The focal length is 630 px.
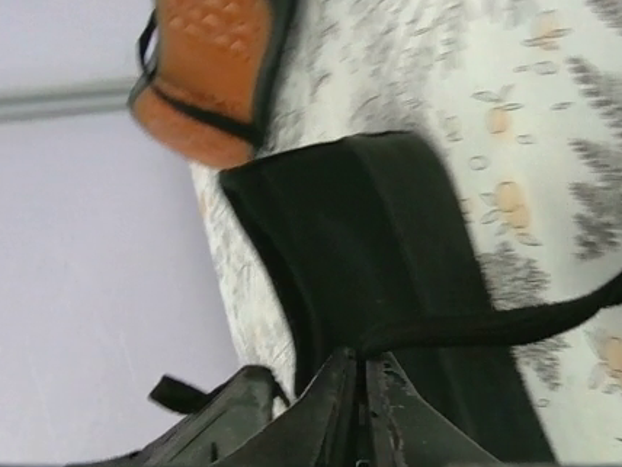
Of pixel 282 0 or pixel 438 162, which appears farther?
pixel 282 0

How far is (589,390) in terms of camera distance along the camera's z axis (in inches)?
6.81

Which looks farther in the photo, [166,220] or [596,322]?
[166,220]

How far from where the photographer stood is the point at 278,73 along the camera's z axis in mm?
391

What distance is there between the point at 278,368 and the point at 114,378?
1.028ft

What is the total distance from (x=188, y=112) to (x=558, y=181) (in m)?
0.269

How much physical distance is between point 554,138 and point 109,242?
70.3cm

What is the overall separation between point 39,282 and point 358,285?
2.132 ft

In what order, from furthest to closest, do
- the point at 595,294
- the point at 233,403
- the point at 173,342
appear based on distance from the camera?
the point at 173,342 > the point at 233,403 > the point at 595,294

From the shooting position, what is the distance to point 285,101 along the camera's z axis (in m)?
0.388

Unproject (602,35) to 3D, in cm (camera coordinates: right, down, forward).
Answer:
(7.1, -4.8, 15.1)

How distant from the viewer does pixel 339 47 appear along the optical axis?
301 millimetres

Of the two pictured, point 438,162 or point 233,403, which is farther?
point 233,403

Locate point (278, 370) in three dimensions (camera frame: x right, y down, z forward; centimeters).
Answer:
(-2.7, 11.6, 53.0)

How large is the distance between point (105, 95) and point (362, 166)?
2.240 feet

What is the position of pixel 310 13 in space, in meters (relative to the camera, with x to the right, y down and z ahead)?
(0.001, -0.110, 0.328)

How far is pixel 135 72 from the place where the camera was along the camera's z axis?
0.813 metres

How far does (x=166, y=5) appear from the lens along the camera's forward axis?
33.4cm

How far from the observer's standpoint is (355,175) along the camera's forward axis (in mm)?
225

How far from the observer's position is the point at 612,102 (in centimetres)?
15.2

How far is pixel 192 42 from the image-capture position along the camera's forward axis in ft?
1.153

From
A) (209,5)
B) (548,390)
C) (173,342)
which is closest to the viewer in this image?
(548,390)

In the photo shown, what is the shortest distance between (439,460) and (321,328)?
0.136 meters
